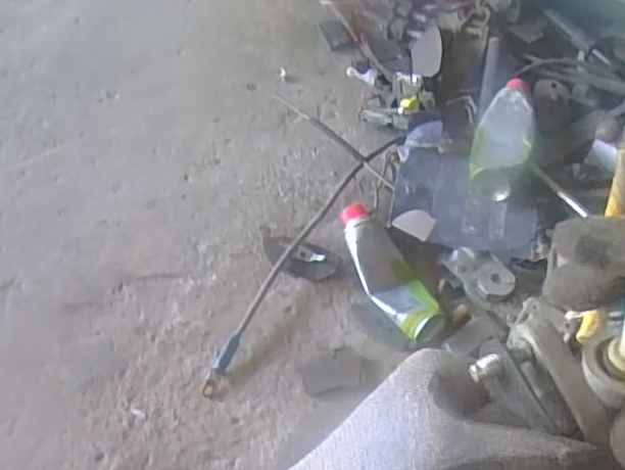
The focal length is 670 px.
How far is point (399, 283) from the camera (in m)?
0.862
